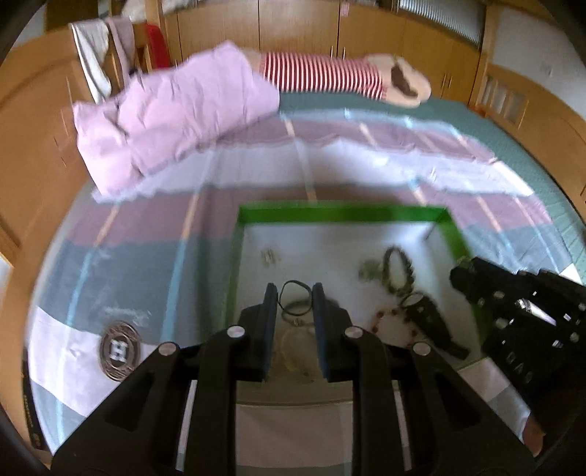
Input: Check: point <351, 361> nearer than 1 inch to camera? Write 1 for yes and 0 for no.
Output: 0
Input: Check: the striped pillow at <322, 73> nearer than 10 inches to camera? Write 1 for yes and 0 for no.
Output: 0
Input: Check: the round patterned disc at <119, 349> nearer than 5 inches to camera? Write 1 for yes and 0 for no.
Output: 0
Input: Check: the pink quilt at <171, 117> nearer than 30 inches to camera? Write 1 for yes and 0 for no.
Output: 1
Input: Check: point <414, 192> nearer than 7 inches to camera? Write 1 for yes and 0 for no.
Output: 0
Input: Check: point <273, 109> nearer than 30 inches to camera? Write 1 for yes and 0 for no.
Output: 1
